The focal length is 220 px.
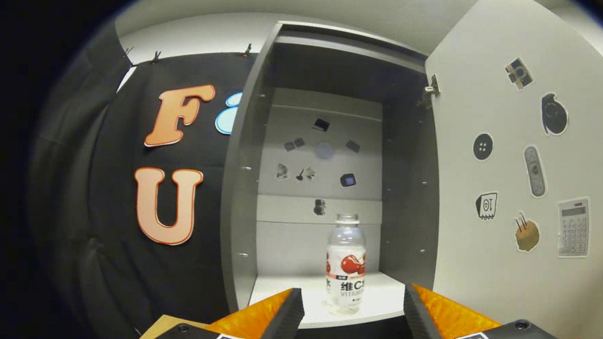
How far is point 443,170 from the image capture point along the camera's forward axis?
0.319 m

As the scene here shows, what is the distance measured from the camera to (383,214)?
54.9 centimetres

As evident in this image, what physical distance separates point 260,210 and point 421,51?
0.600m

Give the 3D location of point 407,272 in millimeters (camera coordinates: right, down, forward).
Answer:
(223, 255, 378)

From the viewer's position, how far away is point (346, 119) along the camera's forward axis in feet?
2.093

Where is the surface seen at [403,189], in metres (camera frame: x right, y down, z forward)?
(0.237, 0.050, 0.465)

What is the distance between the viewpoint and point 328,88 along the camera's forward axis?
0.612m

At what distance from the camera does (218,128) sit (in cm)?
75.3

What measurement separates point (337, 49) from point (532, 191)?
1.460ft

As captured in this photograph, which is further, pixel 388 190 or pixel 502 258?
pixel 388 190

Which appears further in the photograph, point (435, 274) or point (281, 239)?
point (281, 239)

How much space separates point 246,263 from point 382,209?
15.63 inches

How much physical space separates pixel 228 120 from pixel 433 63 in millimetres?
687

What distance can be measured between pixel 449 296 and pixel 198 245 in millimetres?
714

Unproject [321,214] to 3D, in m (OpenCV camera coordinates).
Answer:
(0.051, 0.131, 0.547)

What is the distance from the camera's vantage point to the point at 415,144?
0.433m

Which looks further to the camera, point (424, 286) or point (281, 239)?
point (281, 239)

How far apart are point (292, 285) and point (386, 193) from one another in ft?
1.200

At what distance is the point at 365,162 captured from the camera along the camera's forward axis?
0.605m

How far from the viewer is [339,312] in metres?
0.276

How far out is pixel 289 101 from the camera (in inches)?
25.06

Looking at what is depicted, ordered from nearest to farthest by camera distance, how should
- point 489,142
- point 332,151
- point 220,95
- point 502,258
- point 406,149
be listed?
point 502,258 → point 489,142 → point 406,149 → point 332,151 → point 220,95

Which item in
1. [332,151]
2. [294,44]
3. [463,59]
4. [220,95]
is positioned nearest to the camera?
[463,59]
